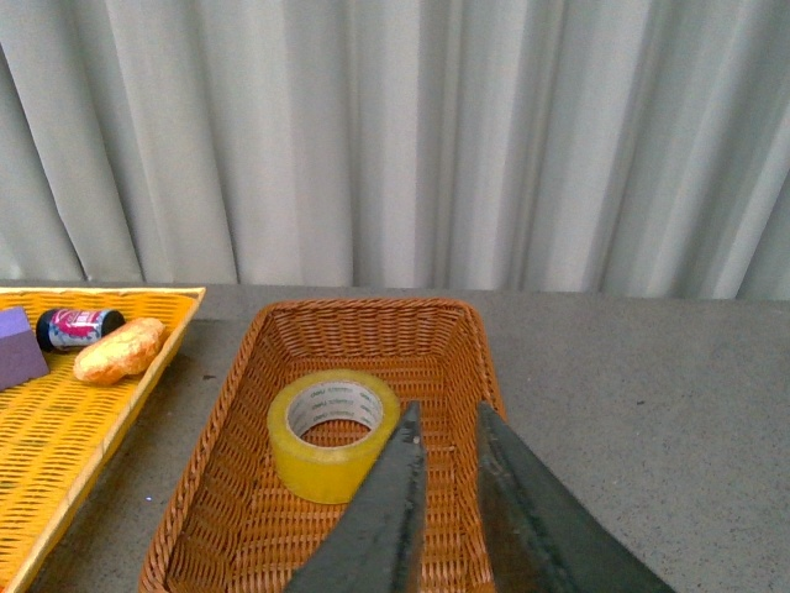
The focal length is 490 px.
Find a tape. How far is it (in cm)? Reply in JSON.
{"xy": [322, 475], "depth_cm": 36.5}
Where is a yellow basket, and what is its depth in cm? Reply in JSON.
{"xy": [64, 425], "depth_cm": 46.3}
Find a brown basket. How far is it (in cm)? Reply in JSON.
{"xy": [235, 531], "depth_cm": 36.0}
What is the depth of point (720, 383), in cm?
54.0
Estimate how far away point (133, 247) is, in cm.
71.2
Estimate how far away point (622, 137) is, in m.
0.607
